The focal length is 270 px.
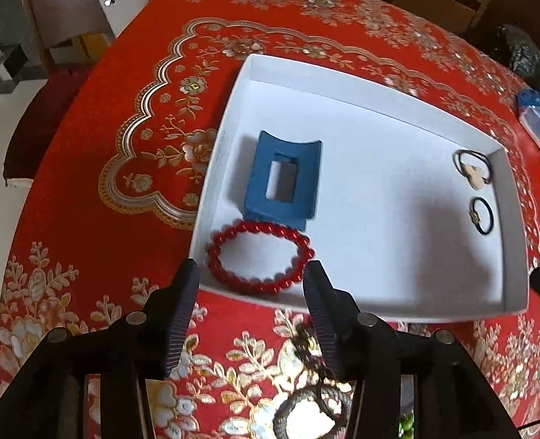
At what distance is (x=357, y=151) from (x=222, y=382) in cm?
22.0

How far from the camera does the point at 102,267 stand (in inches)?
6.83

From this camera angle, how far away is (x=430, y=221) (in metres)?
0.228

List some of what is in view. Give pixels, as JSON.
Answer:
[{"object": "dark braided hair tie", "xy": [311, 419]}, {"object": "white tray", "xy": [516, 241]}, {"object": "red bead bracelet", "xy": [260, 256]}]

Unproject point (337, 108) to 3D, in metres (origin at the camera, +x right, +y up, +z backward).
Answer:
(0.069, 0.109, -0.253)

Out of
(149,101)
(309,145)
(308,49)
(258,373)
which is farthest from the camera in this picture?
(308,49)

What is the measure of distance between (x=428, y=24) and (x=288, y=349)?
25.21 inches

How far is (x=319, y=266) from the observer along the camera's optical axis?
11.4 cm

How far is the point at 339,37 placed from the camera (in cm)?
30.7

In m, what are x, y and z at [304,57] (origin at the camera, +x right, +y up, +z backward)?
(0.043, 0.186, -0.277)

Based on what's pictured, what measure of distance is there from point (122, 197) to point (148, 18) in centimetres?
27.2

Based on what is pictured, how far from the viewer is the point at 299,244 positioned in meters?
0.196

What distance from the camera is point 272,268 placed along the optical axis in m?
0.192

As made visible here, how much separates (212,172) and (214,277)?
0.071 m

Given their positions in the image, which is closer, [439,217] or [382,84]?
[439,217]

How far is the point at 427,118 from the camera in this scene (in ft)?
0.830

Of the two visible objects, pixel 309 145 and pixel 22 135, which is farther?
pixel 22 135

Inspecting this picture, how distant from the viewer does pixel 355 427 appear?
4.6 cm
